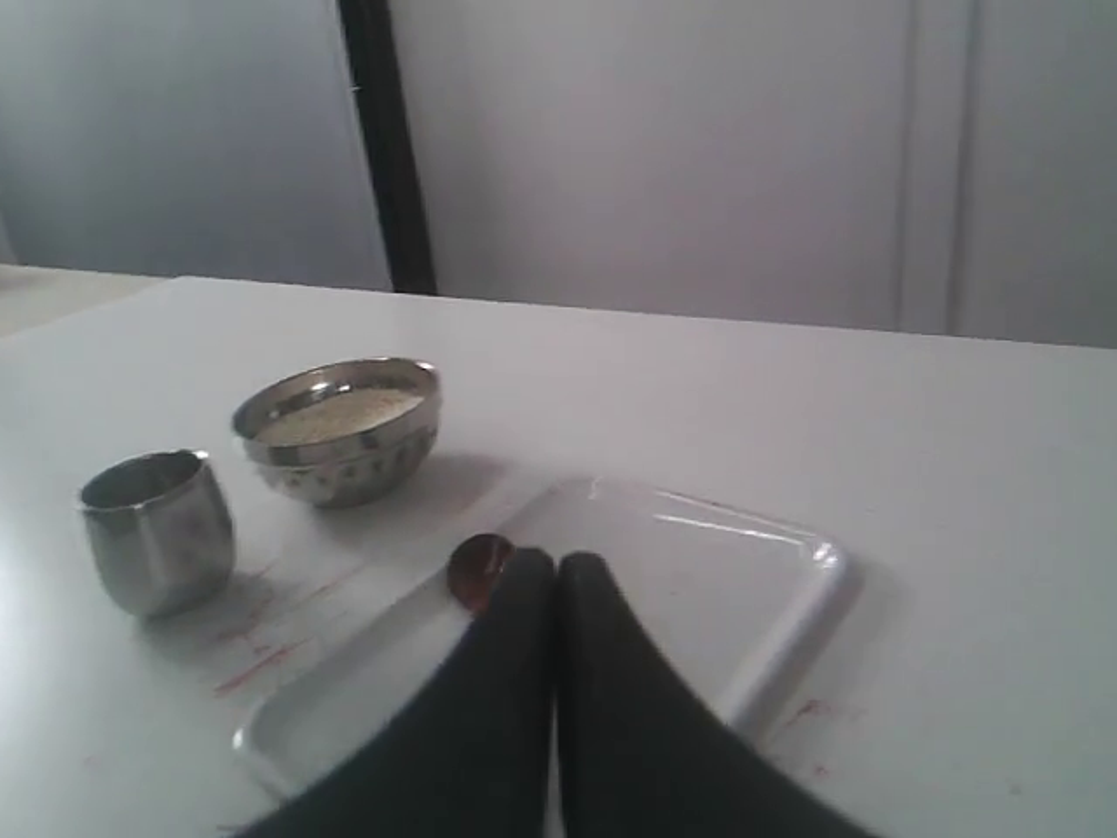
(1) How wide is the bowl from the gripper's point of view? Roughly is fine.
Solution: 0.13 m.
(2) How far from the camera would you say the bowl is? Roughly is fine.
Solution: 0.55 m.
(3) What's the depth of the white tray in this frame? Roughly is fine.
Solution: 0.45 m.
